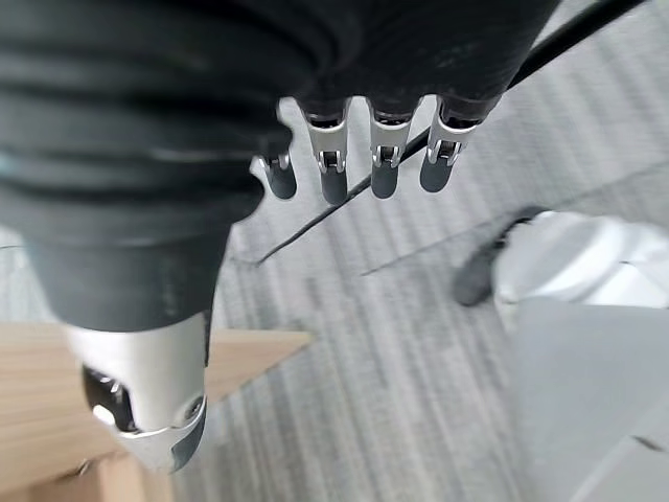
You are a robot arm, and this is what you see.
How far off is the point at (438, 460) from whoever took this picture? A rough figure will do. 54 cm
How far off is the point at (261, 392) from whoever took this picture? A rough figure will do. 66 cm
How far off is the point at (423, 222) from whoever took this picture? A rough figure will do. 60 cm
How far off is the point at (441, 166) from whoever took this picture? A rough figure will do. 16 cm
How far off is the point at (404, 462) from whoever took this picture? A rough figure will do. 55 cm
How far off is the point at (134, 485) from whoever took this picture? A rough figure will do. 62 cm
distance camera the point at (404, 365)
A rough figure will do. 58 cm
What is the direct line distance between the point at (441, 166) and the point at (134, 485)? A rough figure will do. 77 cm
